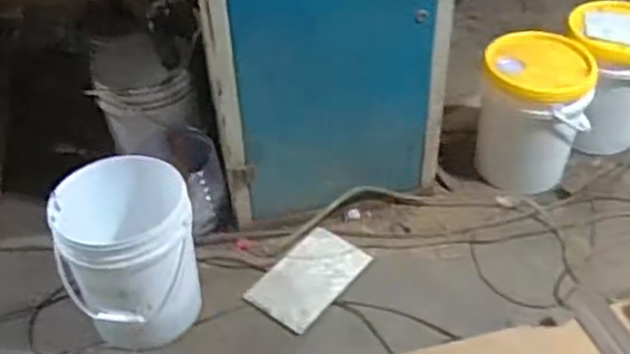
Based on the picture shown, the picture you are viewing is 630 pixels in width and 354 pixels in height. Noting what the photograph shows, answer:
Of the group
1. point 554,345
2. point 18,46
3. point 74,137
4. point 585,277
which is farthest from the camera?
point 74,137

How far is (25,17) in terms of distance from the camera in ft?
6.907

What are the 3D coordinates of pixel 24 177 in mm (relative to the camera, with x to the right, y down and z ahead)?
(-905, 0, 2264)

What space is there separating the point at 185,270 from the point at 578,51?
3.941 ft

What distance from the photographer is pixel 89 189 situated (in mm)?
1682

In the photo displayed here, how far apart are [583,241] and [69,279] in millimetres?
1348

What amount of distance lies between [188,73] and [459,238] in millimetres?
906

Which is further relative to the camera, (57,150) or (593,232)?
(57,150)

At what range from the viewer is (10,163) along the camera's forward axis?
221.5cm

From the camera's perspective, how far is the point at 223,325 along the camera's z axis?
183.5cm

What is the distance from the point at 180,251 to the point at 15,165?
0.831m

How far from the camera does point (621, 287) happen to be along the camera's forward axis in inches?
71.35

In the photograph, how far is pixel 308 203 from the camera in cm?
208.7

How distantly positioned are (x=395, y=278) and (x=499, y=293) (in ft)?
0.909

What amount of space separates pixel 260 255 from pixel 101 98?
63.3 cm

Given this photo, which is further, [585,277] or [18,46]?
[18,46]

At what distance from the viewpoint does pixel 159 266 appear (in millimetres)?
1668

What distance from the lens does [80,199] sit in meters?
1.671

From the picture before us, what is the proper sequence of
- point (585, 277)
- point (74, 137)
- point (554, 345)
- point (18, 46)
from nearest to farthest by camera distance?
point (554, 345) → point (585, 277) → point (18, 46) → point (74, 137)

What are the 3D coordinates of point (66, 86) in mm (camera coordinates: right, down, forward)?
(-782, -285, 2282)

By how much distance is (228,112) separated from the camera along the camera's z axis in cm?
182.8

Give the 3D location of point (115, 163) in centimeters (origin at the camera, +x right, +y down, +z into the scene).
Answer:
(-47.1, -3.2, 171.4)
